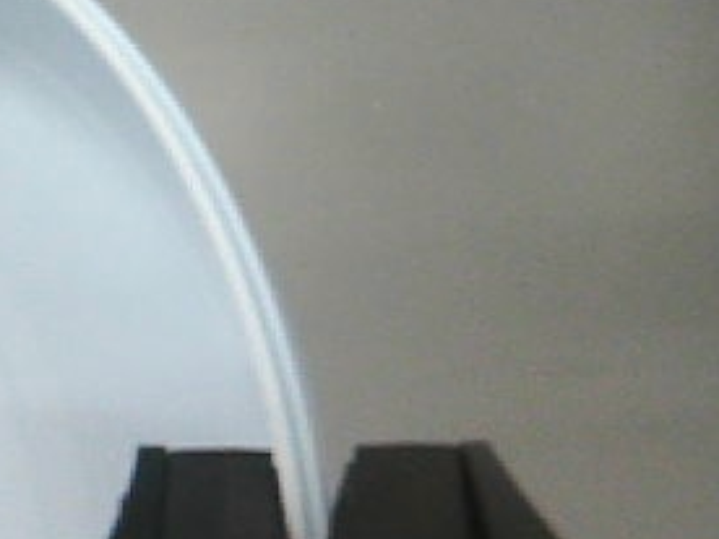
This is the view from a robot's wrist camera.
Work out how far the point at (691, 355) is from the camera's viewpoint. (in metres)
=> approx. 1.22 m
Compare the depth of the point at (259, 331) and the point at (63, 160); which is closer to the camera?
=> the point at (259, 331)
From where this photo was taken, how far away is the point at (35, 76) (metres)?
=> approx. 0.15 m
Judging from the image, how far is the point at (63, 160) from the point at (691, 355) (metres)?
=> approx. 1.13 m
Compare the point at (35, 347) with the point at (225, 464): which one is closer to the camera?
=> the point at (225, 464)
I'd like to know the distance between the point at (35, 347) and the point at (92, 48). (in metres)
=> approx. 0.04 m
